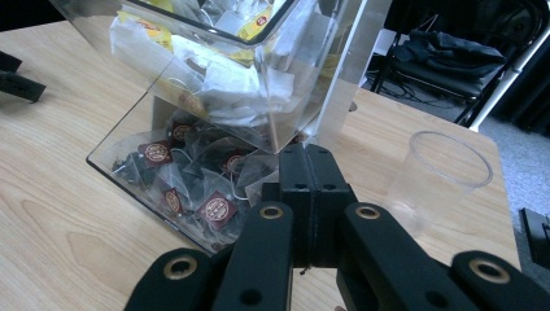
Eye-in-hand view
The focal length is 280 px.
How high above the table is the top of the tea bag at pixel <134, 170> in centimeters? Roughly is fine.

The top of the tea bag at pixel <134, 170> is 7 centimeters above the table.

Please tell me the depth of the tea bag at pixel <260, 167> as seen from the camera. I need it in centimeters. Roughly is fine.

The depth of the tea bag at pixel <260, 167> is 19 centimeters.

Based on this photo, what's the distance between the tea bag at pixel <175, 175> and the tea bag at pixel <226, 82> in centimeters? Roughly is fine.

The estimated distance from the tea bag at pixel <226, 82> to the tea bag at pixel <175, 175> is 12 centimeters.

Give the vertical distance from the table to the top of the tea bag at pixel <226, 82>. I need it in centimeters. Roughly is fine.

Measured up from the table, the highest point of the tea bag at pixel <226, 82> is at 17 centimeters.

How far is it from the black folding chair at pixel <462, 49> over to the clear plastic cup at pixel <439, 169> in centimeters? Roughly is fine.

The distance separating the black folding chair at pixel <462, 49> and the clear plastic cup at pixel <439, 169> is roughly 109 centimeters.

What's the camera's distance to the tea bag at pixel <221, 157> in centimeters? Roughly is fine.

The tea bag at pixel <221, 157> is at a depth of 21 centimeters.

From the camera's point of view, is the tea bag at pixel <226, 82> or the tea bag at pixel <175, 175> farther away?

When the tea bag at pixel <175, 175> and the tea bag at pixel <226, 82> are compared by camera distance, the farther is the tea bag at pixel <175, 175>.

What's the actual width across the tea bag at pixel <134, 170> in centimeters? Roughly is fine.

To grasp the tea bag at pixel <134, 170>, the gripper must open about 3 centimeters.

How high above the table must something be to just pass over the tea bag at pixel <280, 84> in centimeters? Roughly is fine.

Measured up from the table, the highest point of the tea bag at pixel <280, 84> is at 17 centimeters.

